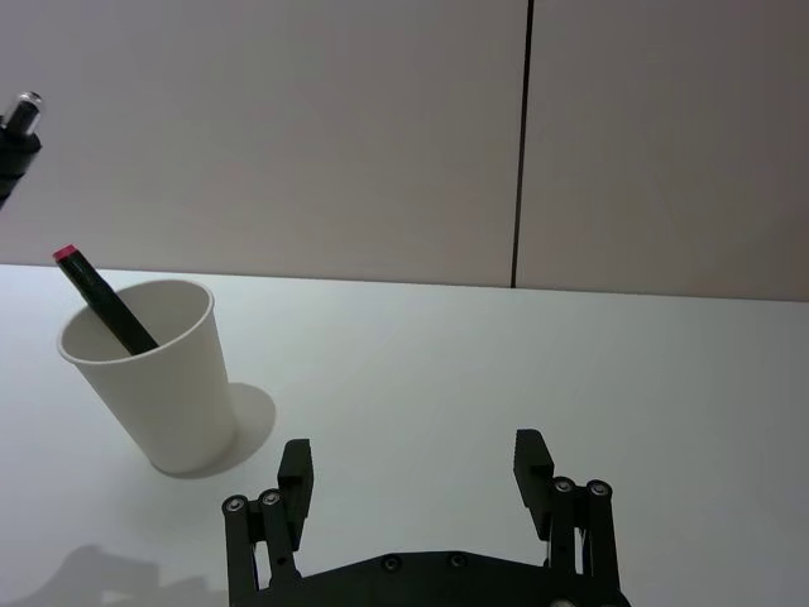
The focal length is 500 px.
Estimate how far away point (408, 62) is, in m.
0.396
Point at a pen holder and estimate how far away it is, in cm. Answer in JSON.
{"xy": [163, 381], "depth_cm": 28.3}
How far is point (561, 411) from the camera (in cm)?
36.9
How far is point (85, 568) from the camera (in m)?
0.291
